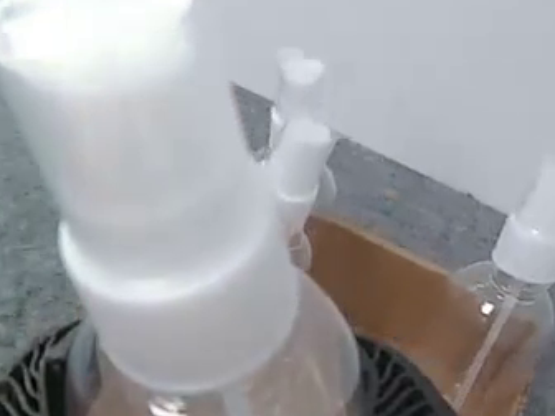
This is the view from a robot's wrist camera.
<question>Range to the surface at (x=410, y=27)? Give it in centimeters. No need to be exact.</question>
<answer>About 45 cm.</answer>
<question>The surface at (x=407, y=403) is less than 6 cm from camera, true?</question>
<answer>Nope.</answer>
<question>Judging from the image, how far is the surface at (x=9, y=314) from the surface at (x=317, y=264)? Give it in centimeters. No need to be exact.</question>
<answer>About 15 cm.</answer>
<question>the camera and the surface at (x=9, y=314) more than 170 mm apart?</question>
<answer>Yep.</answer>
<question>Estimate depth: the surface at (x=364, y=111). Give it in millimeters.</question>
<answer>About 499 mm.</answer>
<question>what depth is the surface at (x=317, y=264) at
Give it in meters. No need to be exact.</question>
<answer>About 0.39 m.</answer>
